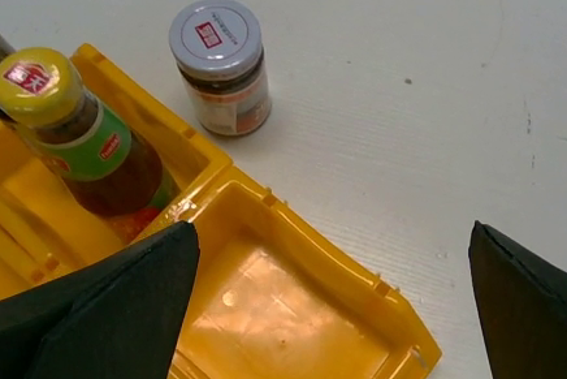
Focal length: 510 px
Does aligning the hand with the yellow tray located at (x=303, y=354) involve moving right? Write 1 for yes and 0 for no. 0
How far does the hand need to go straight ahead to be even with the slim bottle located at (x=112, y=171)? 8.7 centimetres.
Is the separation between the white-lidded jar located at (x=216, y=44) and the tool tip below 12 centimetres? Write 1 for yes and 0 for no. 0
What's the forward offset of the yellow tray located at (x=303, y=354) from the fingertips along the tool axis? 4.8 centimetres.
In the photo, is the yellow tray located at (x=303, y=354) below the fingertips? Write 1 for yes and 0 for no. 1.
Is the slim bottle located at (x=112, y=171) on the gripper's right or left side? Left.
